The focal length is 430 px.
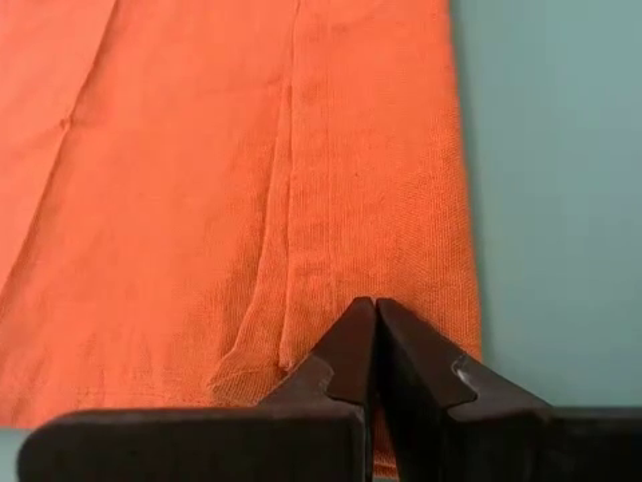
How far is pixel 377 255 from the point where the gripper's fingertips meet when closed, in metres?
0.020

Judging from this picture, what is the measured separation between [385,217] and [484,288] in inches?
1.32

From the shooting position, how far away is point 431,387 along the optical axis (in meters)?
0.064

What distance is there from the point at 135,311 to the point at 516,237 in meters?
0.122

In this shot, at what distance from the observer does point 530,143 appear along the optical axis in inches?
5.10

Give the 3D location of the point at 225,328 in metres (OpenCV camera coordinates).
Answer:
(-0.028, 0.026, 0.130)

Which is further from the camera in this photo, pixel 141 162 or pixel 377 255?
pixel 141 162

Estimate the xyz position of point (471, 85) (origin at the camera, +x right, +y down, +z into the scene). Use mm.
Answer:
(50, -51, 141)

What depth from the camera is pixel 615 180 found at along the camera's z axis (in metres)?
0.117

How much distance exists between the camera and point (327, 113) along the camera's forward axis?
142mm

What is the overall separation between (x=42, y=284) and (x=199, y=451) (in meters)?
0.160

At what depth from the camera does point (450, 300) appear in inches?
4.34

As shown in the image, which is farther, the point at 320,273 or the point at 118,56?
the point at 118,56

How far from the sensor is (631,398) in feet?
0.318

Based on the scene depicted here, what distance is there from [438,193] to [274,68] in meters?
0.080

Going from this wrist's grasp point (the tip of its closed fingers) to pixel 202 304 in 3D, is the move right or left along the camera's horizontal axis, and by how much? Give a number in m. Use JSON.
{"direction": "left", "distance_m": 0.051}

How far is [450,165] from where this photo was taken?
12.3cm

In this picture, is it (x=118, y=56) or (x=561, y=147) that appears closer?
(x=561, y=147)

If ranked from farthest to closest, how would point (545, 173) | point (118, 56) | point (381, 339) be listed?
point (118, 56) > point (545, 173) > point (381, 339)

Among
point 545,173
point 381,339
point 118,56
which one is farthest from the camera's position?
point 118,56

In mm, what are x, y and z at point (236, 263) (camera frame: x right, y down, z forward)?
(-27, 7, 137)

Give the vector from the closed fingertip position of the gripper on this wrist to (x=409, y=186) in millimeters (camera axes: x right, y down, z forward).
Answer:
(12, -36, 15)

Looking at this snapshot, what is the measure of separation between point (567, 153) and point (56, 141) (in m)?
0.196

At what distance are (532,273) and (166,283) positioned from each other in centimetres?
11.3

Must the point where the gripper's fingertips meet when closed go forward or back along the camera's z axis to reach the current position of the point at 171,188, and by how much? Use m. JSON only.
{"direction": "forward", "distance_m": 0.050}

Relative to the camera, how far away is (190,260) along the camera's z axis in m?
0.144

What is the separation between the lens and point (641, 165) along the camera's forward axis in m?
0.115
